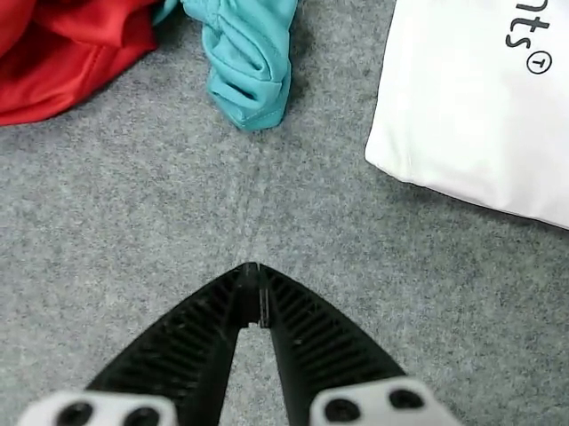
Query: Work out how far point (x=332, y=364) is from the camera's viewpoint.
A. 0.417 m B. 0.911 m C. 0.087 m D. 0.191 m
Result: C.
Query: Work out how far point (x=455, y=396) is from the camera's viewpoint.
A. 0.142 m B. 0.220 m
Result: B.
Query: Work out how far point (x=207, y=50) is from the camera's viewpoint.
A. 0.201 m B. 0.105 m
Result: A.
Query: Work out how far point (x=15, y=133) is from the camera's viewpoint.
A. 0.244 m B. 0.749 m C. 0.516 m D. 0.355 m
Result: A.
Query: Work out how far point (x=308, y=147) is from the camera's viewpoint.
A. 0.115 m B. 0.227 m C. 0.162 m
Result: B.
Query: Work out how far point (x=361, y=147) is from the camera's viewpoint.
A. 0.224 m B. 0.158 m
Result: A.
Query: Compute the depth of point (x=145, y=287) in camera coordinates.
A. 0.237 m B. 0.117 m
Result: A.
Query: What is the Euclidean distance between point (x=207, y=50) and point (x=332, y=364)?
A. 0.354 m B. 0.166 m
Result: B.
